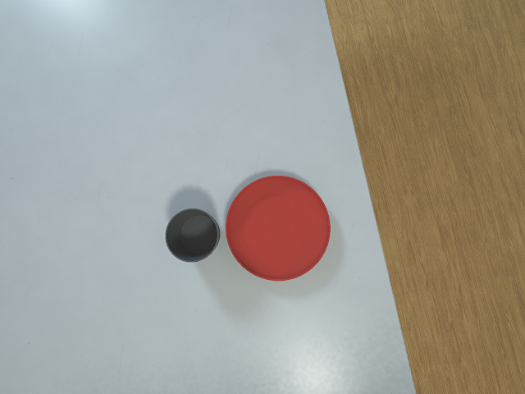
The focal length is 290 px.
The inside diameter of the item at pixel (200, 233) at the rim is 6 centimeters.
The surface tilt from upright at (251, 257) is 69°.
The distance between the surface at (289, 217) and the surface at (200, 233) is 12 centimeters.
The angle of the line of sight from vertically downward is 6°.
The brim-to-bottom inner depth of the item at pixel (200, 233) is 4 centimeters.
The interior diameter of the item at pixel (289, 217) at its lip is 13 centimeters.
